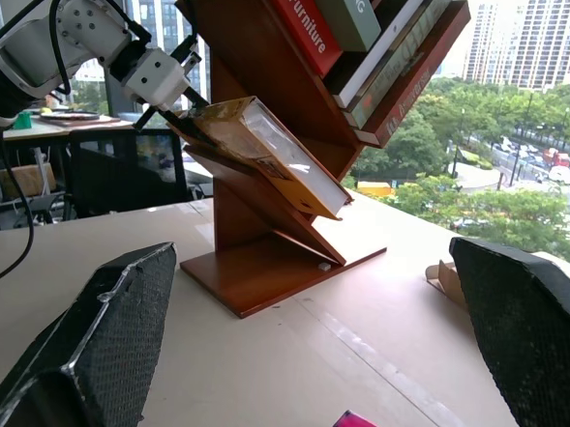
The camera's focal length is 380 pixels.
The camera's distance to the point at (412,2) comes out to 41.9 cm.
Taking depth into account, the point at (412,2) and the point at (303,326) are 38.4 cm apart.
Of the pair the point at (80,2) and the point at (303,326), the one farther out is the point at (303,326).
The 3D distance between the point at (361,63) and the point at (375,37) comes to 3.1 cm.
